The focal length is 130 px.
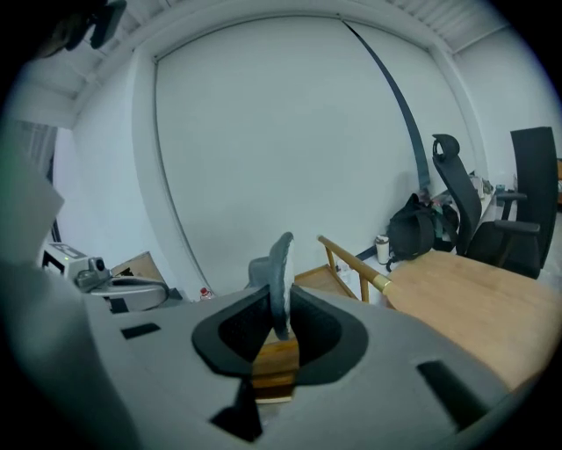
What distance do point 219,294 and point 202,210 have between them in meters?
0.499

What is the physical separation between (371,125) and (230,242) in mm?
1128

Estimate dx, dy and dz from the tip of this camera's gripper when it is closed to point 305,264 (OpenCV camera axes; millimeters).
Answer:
(143, 189, 631)

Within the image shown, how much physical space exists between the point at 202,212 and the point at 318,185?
63.0 centimetres

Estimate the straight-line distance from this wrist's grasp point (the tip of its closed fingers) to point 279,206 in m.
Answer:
0.580

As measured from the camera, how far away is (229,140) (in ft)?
1.931

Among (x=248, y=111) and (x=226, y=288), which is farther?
(x=226, y=288)

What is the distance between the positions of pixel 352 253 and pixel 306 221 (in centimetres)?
39.4

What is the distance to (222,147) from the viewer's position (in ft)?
1.938

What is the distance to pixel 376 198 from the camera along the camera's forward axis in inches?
28.91

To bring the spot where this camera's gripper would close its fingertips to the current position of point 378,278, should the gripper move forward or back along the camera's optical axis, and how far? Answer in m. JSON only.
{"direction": "forward", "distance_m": 0.108}

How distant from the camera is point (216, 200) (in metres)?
0.628

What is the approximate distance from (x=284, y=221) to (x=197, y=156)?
22.84 inches

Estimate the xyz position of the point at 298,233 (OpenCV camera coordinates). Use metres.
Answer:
(0.089, 0.059, 0.704)

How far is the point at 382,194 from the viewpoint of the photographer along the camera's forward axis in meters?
0.736

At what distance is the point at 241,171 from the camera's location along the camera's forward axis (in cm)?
62.1

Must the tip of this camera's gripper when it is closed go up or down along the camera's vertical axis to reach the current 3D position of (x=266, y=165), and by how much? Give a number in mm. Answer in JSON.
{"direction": "up", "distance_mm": 340}

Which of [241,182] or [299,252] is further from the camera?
[299,252]

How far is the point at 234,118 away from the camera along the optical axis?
1.870 ft

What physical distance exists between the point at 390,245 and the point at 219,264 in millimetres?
1066

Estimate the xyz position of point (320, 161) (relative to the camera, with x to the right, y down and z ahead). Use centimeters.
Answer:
(20.7, -33.0, 65.9)

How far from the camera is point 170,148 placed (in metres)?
0.554

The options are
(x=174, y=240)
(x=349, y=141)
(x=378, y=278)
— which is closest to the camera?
(x=378, y=278)

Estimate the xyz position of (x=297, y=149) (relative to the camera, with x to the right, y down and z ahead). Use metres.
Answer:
(0.081, -0.380, 0.636)

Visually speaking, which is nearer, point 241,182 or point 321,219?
point 241,182

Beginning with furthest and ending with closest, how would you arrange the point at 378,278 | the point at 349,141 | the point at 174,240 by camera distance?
the point at 349,141 > the point at 174,240 > the point at 378,278
